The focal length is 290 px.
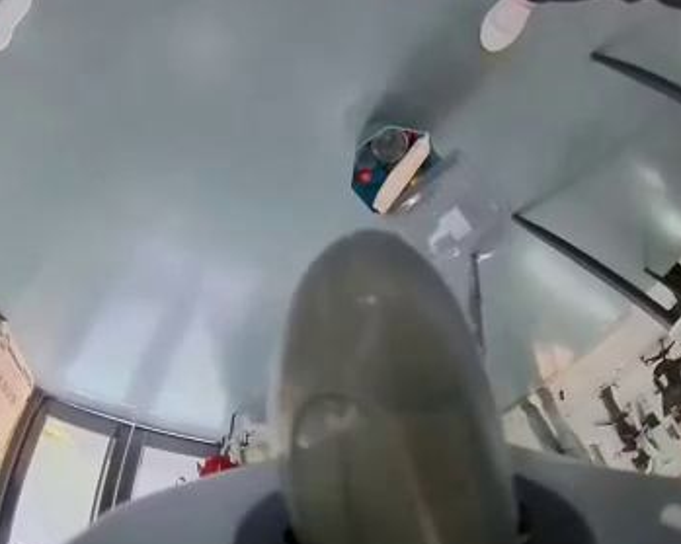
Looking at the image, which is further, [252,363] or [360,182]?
[252,363]

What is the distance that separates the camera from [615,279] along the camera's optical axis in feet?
2.137

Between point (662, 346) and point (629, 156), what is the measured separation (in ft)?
11.237

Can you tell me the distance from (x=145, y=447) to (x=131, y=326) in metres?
1.303

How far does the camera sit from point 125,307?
1270mm

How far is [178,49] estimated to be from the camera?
2.292ft

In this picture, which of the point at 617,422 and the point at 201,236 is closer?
the point at 201,236

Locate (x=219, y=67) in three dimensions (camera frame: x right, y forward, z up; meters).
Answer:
(-0.358, 0.742, 0.578)

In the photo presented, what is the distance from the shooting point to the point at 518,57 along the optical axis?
0.715m

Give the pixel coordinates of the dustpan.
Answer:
(459,236)

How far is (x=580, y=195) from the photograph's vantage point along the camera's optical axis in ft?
3.355

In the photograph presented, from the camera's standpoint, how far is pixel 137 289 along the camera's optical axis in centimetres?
121.0

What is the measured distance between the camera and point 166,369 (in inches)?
61.87

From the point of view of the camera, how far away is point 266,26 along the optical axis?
0.682m

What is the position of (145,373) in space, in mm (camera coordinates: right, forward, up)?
(-1181, 1592, -582)

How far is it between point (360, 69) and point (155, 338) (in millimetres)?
1495

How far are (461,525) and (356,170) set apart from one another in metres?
0.734

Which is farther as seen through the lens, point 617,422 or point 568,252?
point 617,422
